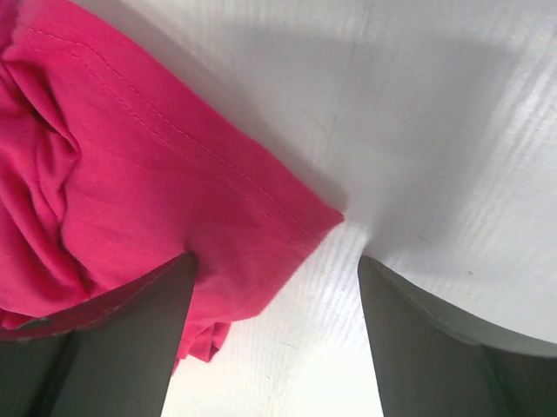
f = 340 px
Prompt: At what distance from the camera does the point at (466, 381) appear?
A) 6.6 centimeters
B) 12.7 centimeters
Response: A

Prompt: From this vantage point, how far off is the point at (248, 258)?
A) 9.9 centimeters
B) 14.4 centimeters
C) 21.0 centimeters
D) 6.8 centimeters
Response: B

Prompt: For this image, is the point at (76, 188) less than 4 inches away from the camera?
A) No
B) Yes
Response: A

